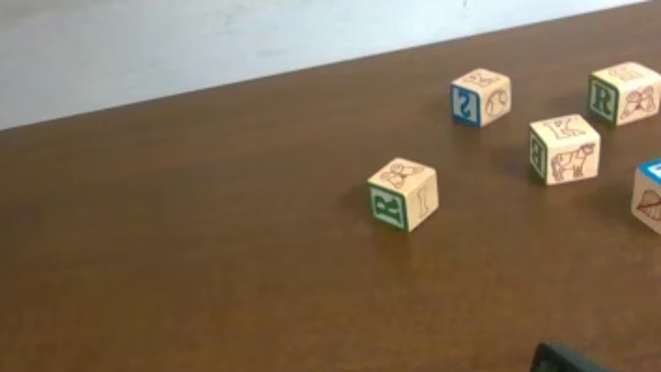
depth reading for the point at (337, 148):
48.2cm.
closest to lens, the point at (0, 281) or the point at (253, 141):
The point at (0, 281).
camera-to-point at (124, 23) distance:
57.0cm.
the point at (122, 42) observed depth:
58.0cm.
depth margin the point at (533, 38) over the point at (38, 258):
17.2cm.
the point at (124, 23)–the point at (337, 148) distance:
26.0cm.
